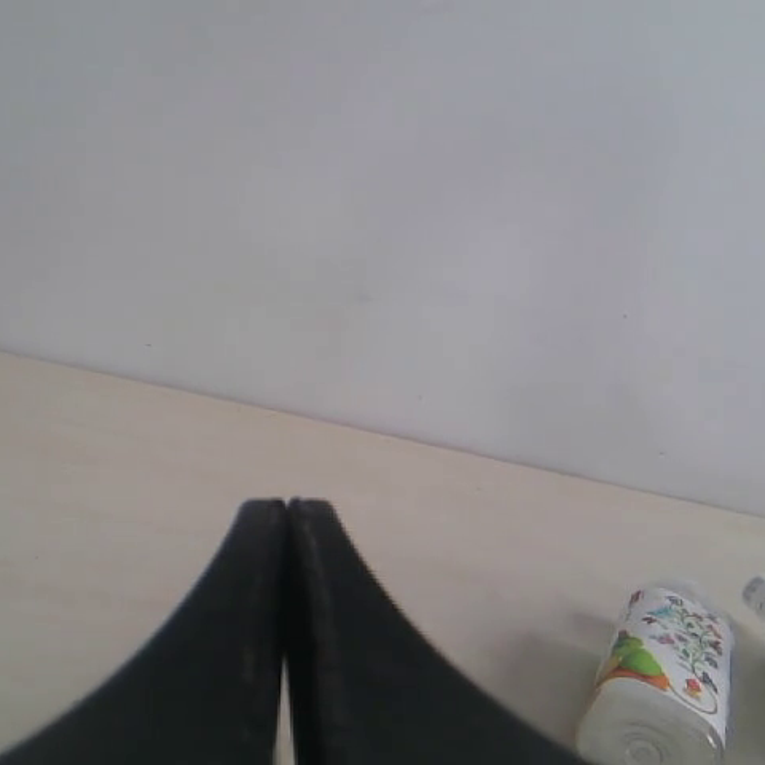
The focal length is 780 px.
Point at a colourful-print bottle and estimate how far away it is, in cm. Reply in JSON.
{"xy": [660, 702], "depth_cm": 38.3}
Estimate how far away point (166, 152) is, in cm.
60.2
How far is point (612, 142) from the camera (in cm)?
61.2
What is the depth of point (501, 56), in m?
0.581
